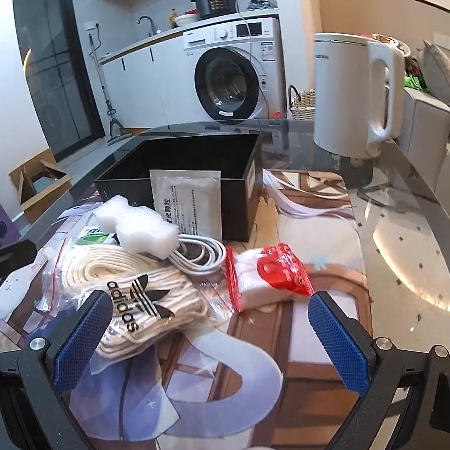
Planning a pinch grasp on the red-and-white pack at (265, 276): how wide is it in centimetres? The red-and-white pack at (265, 276) measures 6.4 cm across.
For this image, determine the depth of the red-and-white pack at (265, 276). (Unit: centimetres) The red-and-white pack at (265, 276) sits 18.1 cm from the camera.
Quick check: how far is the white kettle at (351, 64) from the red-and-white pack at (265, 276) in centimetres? From the white kettle at (351, 64) to the red-and-white pack at (265, 276) it is 35.3 cm.
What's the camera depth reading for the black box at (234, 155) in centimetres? The distance from the camera to the black box at (234, 155) is 30.4 cm.
